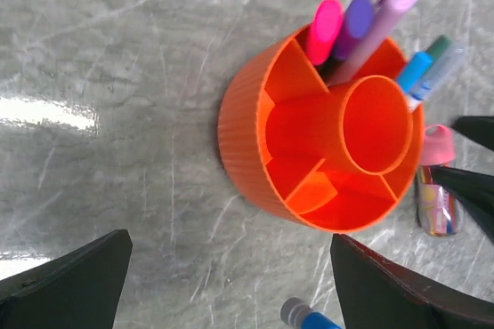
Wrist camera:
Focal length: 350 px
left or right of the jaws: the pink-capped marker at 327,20 Right.
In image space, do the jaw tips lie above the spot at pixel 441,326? Yes.
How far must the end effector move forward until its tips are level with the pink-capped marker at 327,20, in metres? About 0.119 m.
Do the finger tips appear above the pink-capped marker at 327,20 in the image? No.
